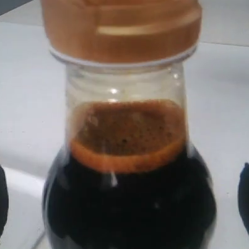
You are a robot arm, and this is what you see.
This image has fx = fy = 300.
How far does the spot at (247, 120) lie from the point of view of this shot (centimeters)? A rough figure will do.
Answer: 40
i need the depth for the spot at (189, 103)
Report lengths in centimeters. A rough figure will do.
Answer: 44
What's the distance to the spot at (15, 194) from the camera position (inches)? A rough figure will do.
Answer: 12
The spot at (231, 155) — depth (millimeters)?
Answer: 348
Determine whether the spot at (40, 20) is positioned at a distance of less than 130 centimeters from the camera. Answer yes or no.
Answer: yes
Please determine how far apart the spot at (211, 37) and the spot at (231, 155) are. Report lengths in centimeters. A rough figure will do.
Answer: 38
